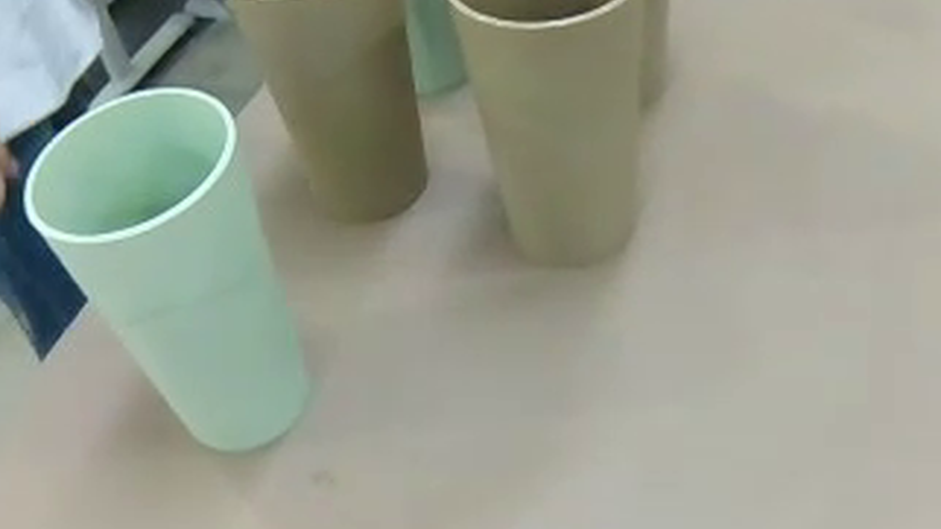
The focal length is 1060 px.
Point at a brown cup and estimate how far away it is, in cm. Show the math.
Pixel: (322, 77)
Opposite edges: (264, 76), (408, 50)
Size in pixels = sqrt((408 - 264)^2 + (76 - 50)^2) = 146 px
True size ≈ 7.2 cm
Depth = focal length * true size / size in pixels = 1060 * 7.2 / 146 = 52.3 cm
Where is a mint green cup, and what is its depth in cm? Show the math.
Pixel: (211, 328)
Opposite edges: (111, 327), (258, 221)
Size in pixels = sqrt((258 - 111)^2 + (327 - 221)^2) = 181 px
True size ≈ 7.5 cm
Depth = focal length * true size / size in pixels = 1060 * 7.5 / 181 = 43.9 cm
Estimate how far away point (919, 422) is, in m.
0.45
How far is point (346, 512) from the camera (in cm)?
46.6
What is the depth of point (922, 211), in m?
0.53
